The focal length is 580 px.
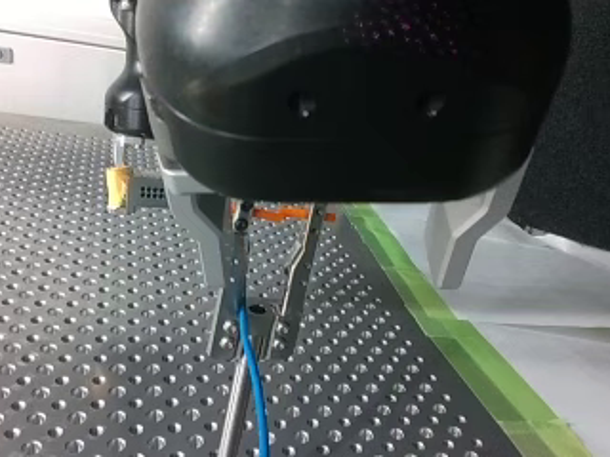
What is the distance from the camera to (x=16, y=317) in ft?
1.203

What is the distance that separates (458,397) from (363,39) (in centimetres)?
35.9

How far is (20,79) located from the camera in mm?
1109

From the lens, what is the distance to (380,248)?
0.591 m

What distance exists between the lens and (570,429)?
0.385 meters

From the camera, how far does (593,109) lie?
0.765m

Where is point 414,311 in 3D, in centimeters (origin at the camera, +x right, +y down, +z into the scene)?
(9.2, 6.9, 48.5)

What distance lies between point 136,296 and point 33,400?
0.405 feet

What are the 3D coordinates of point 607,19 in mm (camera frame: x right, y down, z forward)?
(364, -252, 719)

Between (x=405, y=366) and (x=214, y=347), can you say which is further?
(x=405, y=366)

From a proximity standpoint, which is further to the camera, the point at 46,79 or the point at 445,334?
the point at 46,79

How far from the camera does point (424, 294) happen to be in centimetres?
51.9

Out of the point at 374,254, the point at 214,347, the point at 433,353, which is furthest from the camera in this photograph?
the point at 374,254

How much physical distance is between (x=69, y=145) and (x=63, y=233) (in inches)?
9.19

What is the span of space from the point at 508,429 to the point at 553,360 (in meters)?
0.117

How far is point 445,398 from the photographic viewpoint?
38.7cm

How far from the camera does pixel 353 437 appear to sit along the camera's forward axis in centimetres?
33.3
